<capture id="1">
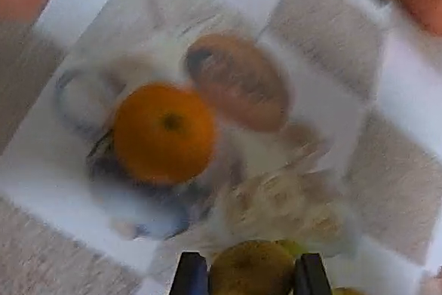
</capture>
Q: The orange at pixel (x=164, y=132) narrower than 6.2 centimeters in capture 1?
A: yes
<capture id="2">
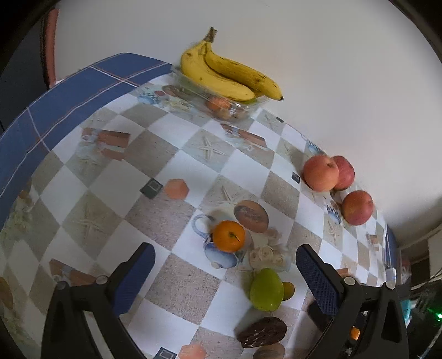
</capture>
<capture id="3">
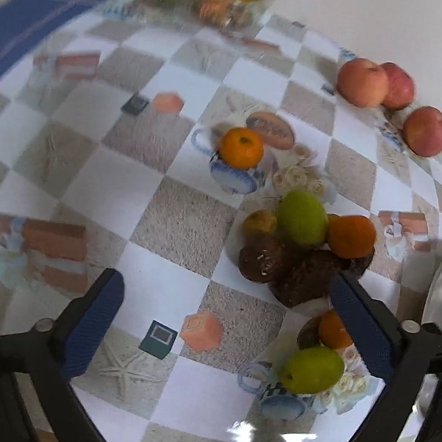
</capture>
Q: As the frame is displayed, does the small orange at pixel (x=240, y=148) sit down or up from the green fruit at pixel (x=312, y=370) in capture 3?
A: up
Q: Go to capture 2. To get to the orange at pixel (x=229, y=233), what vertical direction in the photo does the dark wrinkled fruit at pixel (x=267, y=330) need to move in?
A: up
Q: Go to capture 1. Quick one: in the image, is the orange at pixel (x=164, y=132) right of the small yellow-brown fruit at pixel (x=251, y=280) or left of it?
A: left
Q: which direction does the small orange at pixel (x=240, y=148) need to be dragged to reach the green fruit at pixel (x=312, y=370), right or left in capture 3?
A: right
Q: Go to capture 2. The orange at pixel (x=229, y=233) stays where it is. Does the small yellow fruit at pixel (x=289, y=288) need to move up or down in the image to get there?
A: up
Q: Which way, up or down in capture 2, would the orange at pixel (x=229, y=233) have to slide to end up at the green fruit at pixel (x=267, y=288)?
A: down
